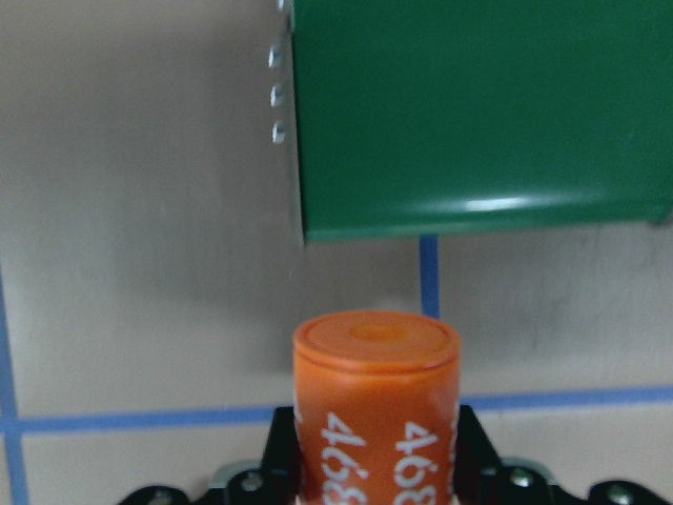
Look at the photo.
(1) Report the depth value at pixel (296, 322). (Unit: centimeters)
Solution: 26.9 cm
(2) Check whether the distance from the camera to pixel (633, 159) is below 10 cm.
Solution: no
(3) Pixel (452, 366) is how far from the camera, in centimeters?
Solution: 12.4 cm
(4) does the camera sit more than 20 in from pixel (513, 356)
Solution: no
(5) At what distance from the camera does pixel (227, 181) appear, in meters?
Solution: 0.260 m
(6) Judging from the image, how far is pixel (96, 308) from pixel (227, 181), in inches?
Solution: 4.0 in
